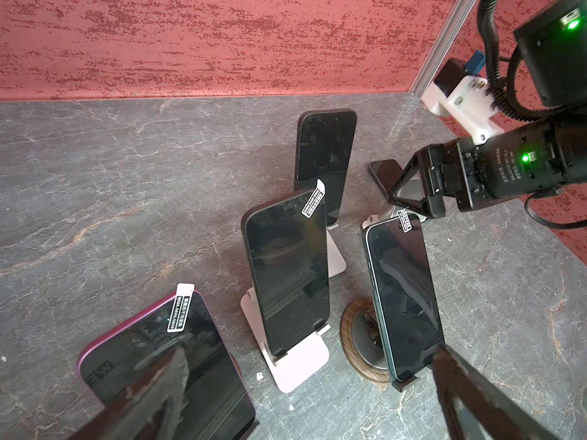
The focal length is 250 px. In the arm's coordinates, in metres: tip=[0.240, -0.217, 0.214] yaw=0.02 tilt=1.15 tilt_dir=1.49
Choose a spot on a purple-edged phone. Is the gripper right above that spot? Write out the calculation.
Purple-edged phone: pixel (218, 416)
Going straight down, the gripper lands at: (262, 404)
Gap right in the picture ≈ -0.038 m
Gap up in the picture ≈ -0.010 m
Picture right, in the arm's axes = (cos(yaw), sin(yaw)) = (cos(0.02), sin(0.02)) = (1.000, 0.020)
Picture up, in the arm's axes = (-sin(yaw), cos(yaw)) = (-0.020, 1.000)
Move = gap right * picture right + gap up * picture up = -0.038 * (1.000, 0.020) + (-0.010) * (-0.020, 1.000) = (-0.038, -0.011) m
Goal = tip + move = (0.240, -0.217) + (-0.038, -0.011) = (0.202, -0.228) m
Length of the move = sqrt((-0.038)^2 + (-0.011)^2) = 0.040 m
Lined up (within 0.02 m)? 0.040 >= 0.02, so no
